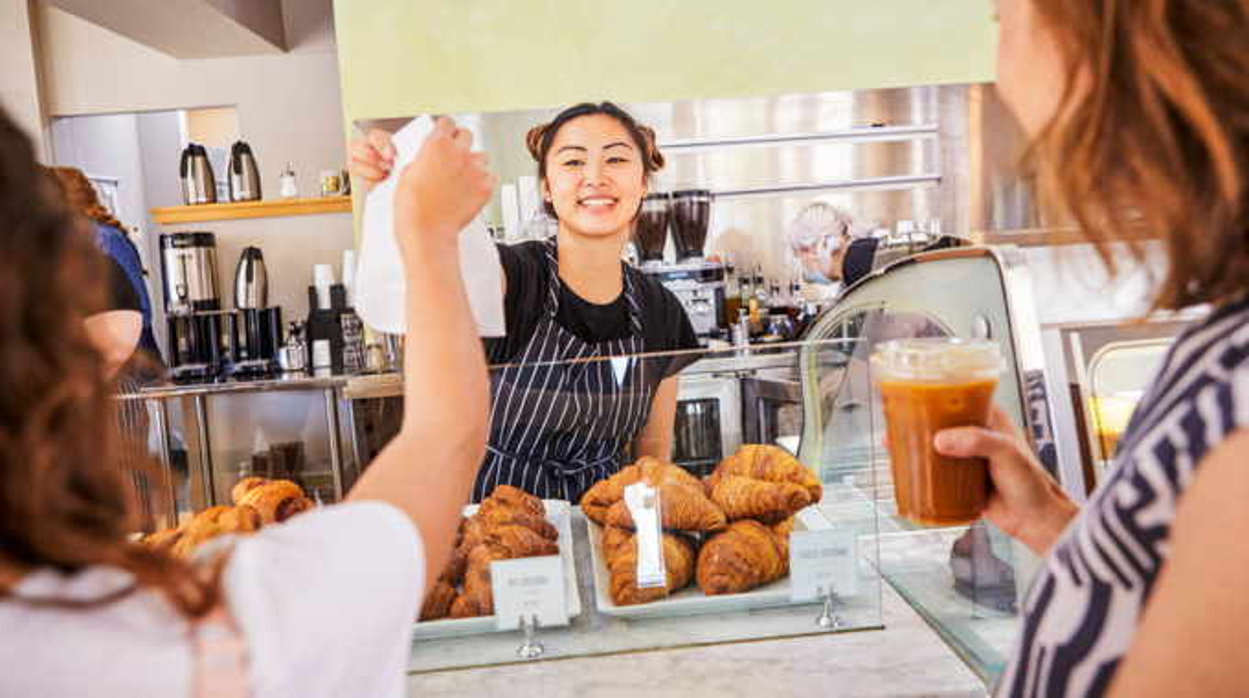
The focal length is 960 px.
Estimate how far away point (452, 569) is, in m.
1.299
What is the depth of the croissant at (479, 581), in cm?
128.4
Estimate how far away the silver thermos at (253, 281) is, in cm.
510.9
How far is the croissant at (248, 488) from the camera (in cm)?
139.8
